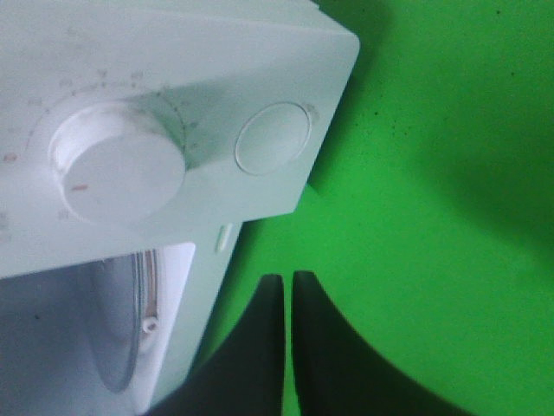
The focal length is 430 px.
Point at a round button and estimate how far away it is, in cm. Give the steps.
Location: (273, 136)
Edge pixels: (236, 160), (307, 115)
Apparent span = √((307 − 236)² + (160 − 115)²) = 84 px
Physical span ≈ 3.2 cm
Distance from the camera = focal length × physical span ÷ apparent span = 430 × 3.2 ÷ 84 = 16.4 cm
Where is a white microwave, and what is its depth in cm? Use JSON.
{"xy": [164, 123], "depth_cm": 13.5}
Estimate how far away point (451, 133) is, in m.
0.157
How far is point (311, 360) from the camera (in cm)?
7.7
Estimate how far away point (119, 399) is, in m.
0.399
